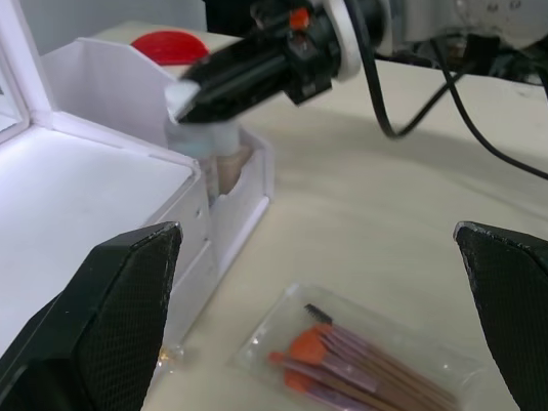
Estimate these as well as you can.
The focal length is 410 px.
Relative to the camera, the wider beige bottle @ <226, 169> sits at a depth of 0.32 m.
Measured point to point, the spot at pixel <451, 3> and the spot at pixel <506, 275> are 0.22 m apart.
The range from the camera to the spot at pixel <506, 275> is 0.08 m.
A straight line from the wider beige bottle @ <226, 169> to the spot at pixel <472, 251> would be 0.25 m long.
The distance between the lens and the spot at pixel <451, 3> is 0.24 m.
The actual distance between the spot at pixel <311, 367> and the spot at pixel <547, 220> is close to 0.28 m.
